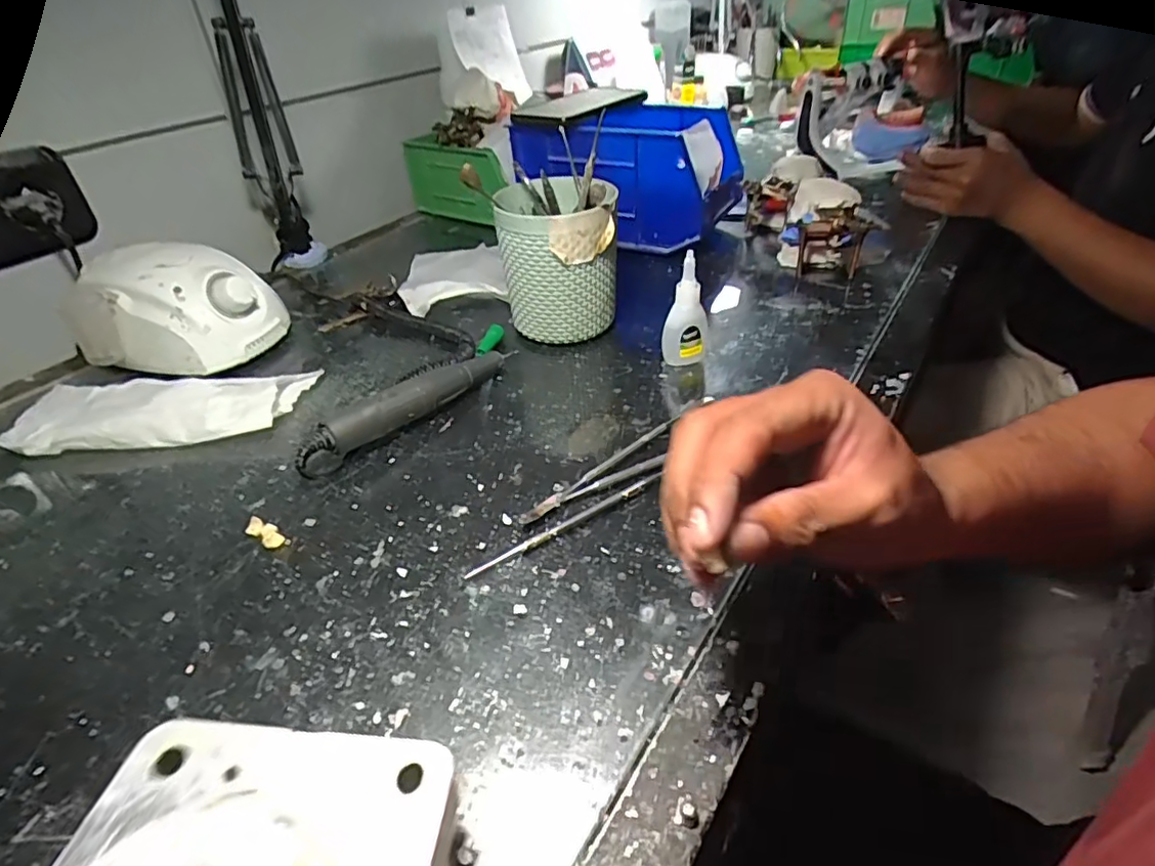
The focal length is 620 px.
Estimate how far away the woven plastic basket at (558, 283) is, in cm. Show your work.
Endpoints: (557, 176), (557, 345)
Actual size: about 13.6 cm
Size in pixels = 345 - 176 = 169 px
Depth = focal length * actual size / size in pixels = 620 * 13.6 / 169 = 49.9 cm
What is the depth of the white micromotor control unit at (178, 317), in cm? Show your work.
Endpoints: (65, 313), (289, 313)
Actual size: about 18.9 cm
Size in pixels = 289 - 65 = 224 px
Depth = focal length * actual size / size in pixels = 620 * 18.9 / 224 = 52.3 cm
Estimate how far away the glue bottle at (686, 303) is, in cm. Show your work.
Endpoints: (687, 250), (686, 365)
Actual size: about 8.6 cm
Size in pixels = sqrt((687 - 686)^2 + (365 - 250)^2) = 115 px
Depth = focal length * actual size / size in pixels = 620 * 8.6 / 115 = 46.4 cm
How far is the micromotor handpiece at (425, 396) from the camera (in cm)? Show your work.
Endpoints: (330, 440), (506, 356)
Actual size: about 14.0 cm
Size in pixels = sqrt((506 - 330)^2 + (440 - 356)^2) = 195 px
Depth = focal length * actual size / size in pixels = 620 * 14.0 / 195 = 44.5 cm
